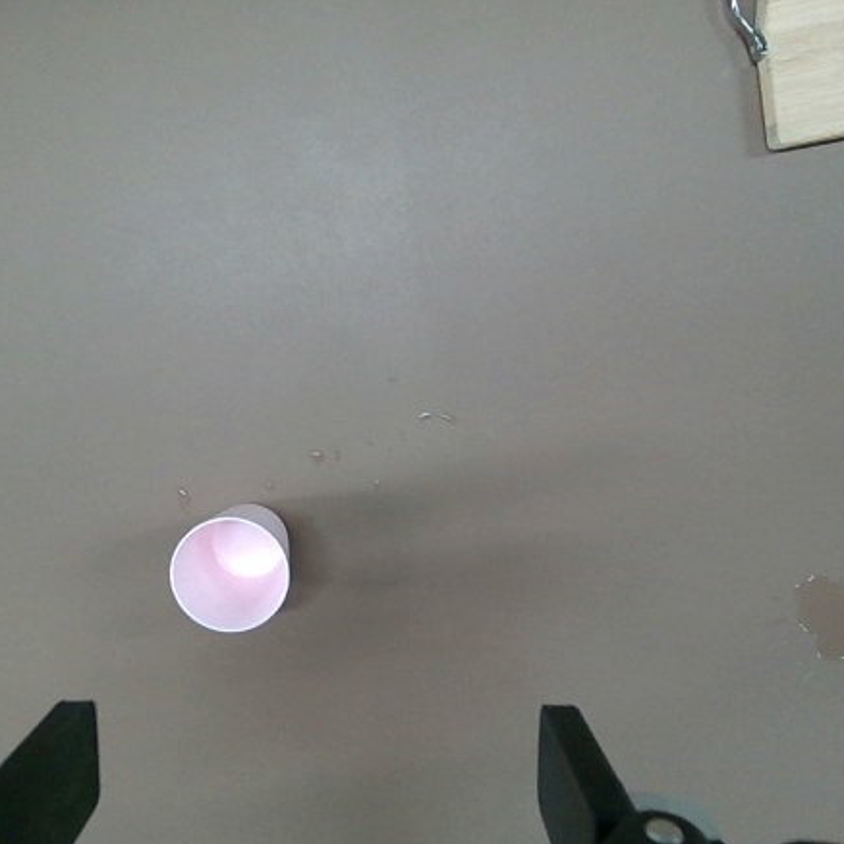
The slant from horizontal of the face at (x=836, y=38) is 1 degree.
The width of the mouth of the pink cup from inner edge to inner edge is 70 mm.
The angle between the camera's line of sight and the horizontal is 82 degrees.
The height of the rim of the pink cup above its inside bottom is 73 mm.
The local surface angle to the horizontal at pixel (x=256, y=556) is 2 degrees.
